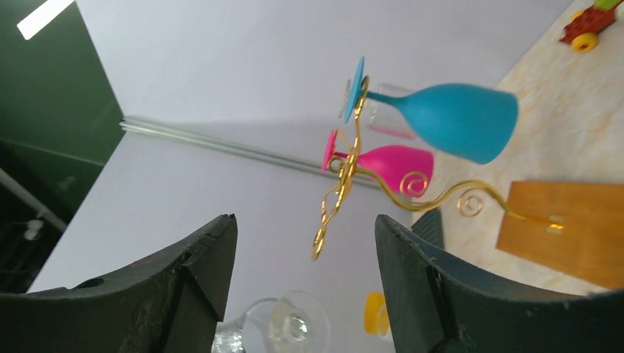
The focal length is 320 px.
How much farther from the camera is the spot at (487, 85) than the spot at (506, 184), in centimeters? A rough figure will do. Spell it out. eleven centimetres
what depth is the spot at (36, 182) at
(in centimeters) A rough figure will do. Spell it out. one hundred eighty-five centimetres
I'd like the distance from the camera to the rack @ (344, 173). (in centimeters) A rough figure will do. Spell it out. forty centimetres
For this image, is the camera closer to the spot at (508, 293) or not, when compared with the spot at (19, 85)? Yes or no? yes
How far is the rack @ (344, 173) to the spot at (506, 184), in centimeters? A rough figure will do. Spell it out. thirty-seven centimetres
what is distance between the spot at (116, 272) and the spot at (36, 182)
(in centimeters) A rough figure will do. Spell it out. two hundred thirty-seven centimetres
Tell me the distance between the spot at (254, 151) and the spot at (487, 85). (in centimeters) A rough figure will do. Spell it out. sixty-seven centimetres
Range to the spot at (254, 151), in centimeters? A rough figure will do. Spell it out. one hundred two centimetres
